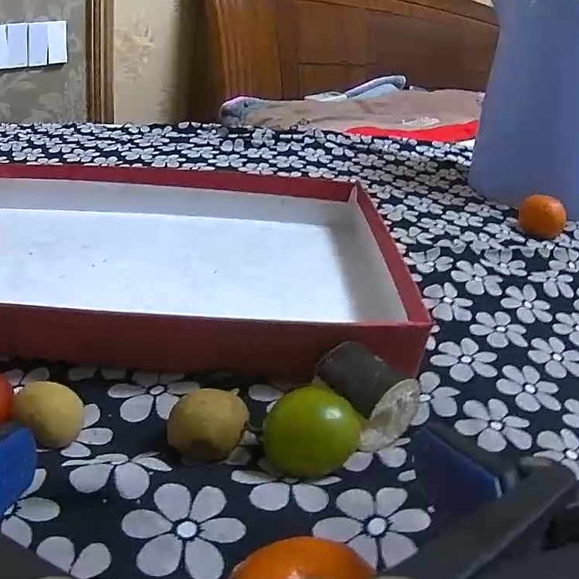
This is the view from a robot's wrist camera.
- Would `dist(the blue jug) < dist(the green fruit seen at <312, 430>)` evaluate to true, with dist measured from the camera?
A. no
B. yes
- A
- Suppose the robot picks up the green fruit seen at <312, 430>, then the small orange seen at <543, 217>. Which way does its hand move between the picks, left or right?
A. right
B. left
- A
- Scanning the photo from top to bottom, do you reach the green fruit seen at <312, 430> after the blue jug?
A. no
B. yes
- B
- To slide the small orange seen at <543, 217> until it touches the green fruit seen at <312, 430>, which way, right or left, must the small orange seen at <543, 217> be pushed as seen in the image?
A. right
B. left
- B
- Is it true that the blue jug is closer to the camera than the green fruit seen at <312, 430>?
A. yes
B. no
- B
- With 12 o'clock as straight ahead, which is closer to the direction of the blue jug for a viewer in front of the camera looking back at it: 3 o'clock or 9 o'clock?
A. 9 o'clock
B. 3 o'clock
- A
